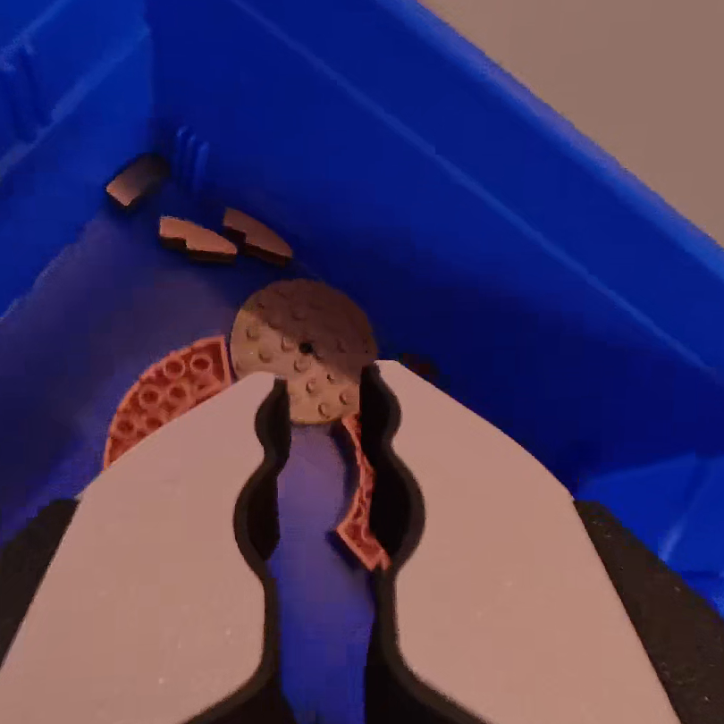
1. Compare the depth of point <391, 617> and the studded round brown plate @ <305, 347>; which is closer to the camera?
point <391, 617>
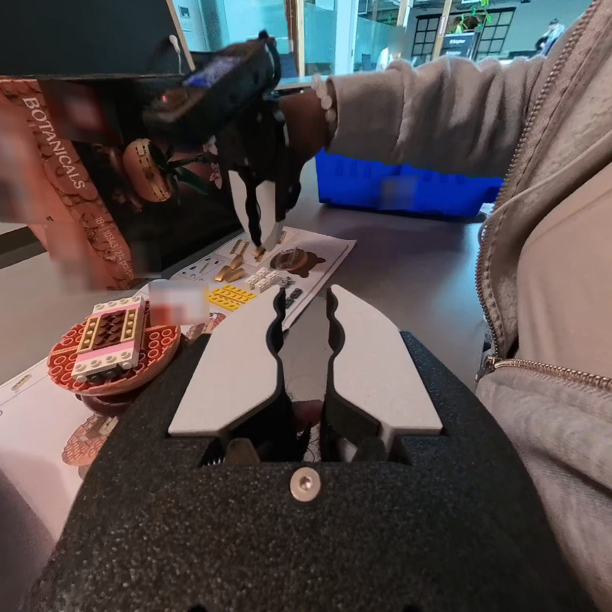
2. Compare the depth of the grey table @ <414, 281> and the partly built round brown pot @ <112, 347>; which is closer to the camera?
partly built round brown pot
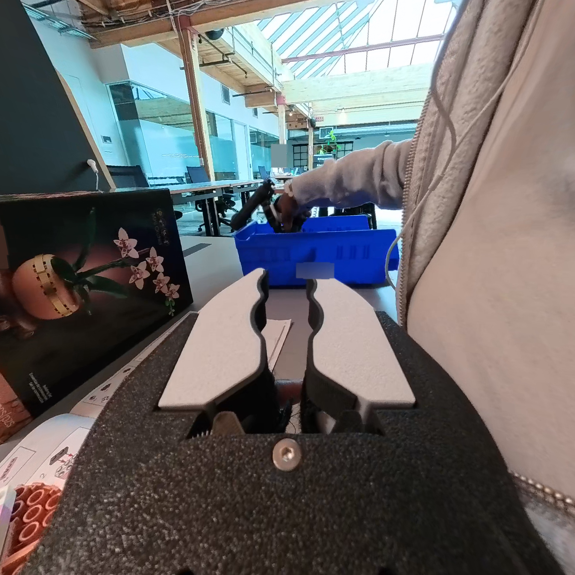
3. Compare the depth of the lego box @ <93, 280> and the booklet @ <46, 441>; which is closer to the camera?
booklet
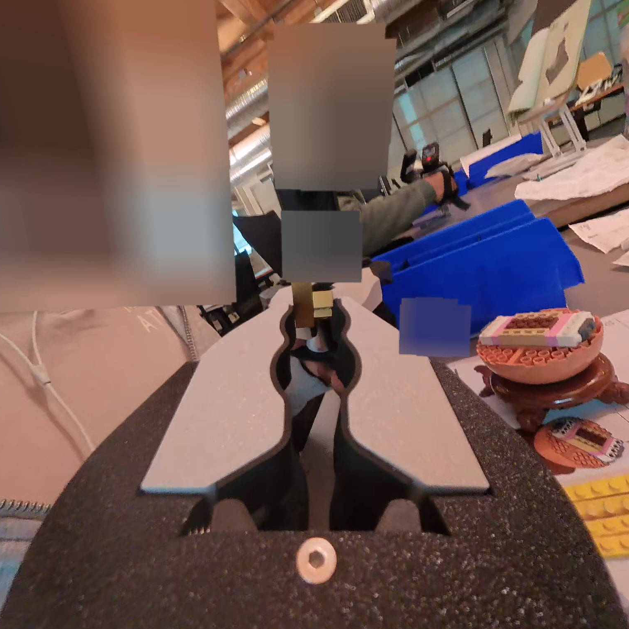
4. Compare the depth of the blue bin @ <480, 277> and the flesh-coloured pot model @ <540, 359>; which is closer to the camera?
flesh-coloured pot model
